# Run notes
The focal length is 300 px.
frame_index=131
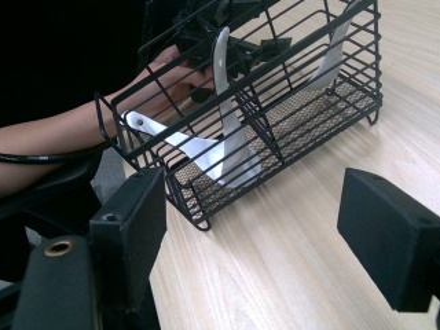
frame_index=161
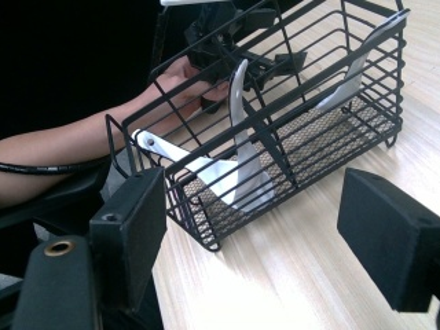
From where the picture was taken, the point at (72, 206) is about 18.1 in away.
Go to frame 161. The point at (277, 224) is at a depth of 11.0 in.
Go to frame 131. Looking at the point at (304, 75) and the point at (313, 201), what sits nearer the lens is the point at (313, 201).
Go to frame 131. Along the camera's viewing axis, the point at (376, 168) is 10.2 in out.
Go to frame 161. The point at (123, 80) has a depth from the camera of 45.9 in.
